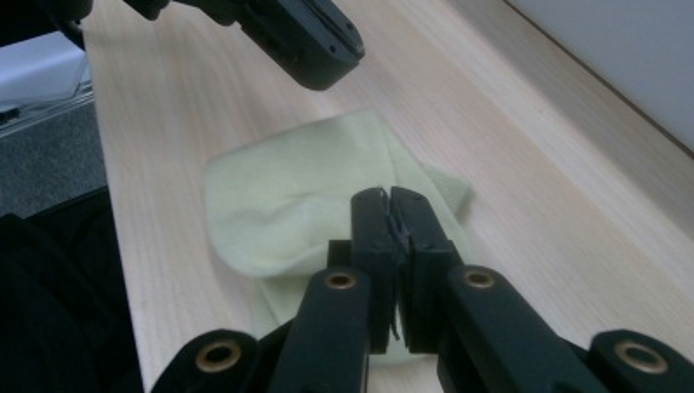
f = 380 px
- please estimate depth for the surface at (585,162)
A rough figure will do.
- 17 cm
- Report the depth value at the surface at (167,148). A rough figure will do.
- 20 cm
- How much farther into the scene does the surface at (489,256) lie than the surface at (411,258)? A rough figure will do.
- 8 cm
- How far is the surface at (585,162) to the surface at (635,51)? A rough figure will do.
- 5 cm
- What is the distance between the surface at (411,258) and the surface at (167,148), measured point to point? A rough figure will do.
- 17 cm
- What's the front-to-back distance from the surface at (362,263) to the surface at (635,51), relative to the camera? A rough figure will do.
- 10 cm
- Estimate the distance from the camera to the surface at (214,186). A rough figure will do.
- 18 cm
